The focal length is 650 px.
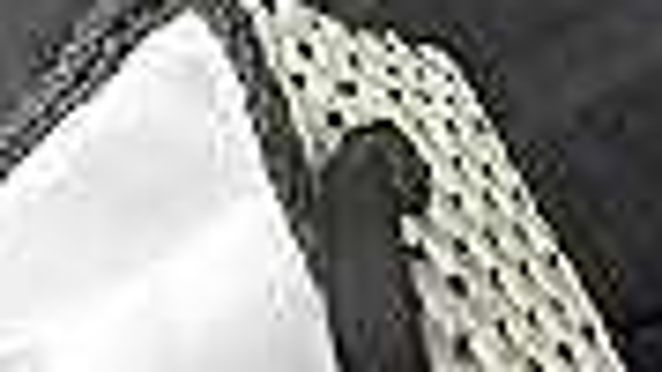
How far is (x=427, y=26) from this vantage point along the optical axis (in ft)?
2.556

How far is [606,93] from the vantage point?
688mm

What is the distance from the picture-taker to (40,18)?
1.172 meters

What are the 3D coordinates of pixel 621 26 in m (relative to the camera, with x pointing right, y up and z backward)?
(0.294, 0.164, -0.675)

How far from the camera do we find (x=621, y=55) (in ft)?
2.224

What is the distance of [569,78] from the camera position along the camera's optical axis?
0.706 metres

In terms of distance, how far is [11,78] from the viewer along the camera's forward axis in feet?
4.062

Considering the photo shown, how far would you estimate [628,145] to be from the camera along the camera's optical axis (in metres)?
0.683

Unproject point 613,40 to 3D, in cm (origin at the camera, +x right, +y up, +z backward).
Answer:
(28.8, 15.0, -68.0)

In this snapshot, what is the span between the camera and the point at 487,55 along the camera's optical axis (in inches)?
29.39

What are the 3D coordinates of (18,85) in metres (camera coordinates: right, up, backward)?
(-0.618, 0.198, -1.228)

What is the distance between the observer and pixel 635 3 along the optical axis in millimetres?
665
